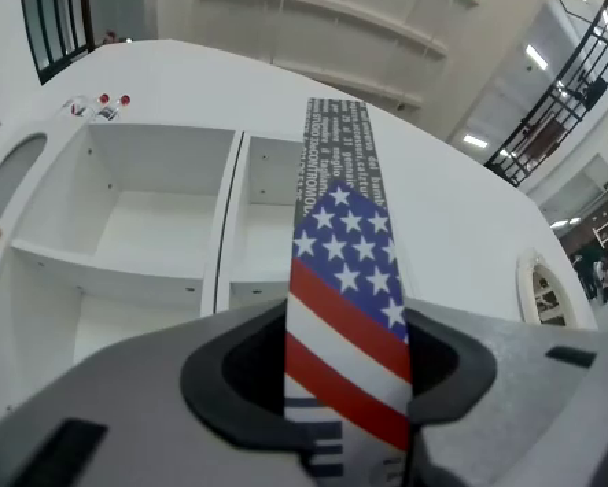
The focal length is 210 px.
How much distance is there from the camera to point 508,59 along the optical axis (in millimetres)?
2001

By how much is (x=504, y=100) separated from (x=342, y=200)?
676.4cm

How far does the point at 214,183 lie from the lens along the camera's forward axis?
0.549m

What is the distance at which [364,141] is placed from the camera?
0.373 ft

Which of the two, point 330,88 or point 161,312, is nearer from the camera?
point 161,312

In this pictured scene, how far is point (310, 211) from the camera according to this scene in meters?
0.104

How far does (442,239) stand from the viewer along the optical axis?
2.306ft

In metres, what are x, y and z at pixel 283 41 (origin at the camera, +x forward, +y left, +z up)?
(3.159, 0.624, 4.196)

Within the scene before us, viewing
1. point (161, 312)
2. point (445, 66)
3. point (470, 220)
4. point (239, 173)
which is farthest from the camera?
point (445, 66)

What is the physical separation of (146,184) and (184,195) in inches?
4.64

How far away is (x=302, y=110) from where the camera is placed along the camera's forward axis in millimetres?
941

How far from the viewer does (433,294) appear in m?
0.583

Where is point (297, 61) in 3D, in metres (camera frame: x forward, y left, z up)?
(3.569, 0.308, 4.038)

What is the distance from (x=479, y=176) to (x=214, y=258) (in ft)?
5.268

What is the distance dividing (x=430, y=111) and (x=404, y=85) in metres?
1.102

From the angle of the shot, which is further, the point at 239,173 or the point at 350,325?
the point at 239,173

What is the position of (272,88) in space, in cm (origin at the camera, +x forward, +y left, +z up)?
(101.5, 21.9, 89.6)

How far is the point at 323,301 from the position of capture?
90mm

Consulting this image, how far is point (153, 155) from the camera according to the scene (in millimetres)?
444

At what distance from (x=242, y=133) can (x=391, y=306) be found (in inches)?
17.50

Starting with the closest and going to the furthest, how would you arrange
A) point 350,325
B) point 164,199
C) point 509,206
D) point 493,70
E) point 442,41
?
point 350,325
point 164,199
point 509,206
point 493,70
point 442,41

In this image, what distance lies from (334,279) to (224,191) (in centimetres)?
29.8

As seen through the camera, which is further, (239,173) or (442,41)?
(442,41)
